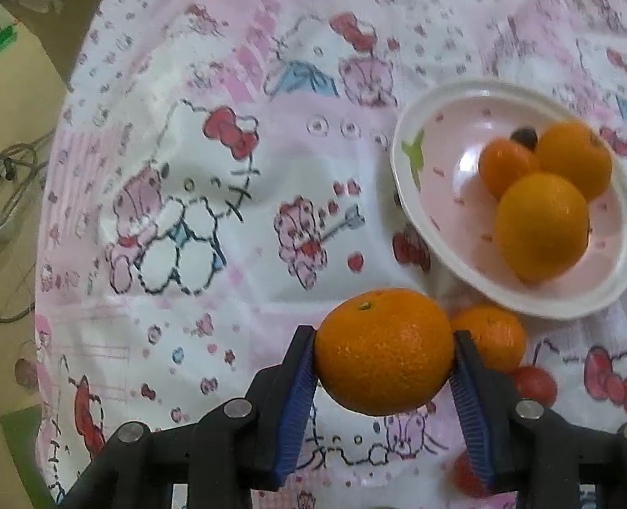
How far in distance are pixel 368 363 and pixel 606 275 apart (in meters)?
0.201

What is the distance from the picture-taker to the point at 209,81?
254 mm

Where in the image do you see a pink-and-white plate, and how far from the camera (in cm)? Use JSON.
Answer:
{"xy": [402, 158], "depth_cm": 22.2}

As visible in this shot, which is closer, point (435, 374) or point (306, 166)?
point (435, 374)

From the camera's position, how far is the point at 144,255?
0.208 m

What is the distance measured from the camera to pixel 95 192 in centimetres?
25.3

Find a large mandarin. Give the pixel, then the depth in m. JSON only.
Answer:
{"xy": [383, 351], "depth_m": 0.097}

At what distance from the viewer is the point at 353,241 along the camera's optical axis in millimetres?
208

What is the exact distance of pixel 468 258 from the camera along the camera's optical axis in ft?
0.684

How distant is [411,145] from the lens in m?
0.232

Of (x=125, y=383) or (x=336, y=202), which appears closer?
(x=125, y=383)

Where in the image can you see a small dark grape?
(524, 137)

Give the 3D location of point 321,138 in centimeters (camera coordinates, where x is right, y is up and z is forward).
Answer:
(0.4, 7.5, 23.3)

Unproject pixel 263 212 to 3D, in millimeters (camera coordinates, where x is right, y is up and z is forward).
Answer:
(-30, 25, 221)

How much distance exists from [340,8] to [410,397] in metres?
0.364

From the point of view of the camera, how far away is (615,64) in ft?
0.909

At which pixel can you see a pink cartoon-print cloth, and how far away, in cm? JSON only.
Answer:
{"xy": [211, 194], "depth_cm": 22.3}

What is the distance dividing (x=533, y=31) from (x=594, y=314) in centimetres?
31.9

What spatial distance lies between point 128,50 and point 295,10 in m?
0.172

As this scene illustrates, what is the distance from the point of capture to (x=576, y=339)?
188 mm

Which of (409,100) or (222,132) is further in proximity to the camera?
(409,100)
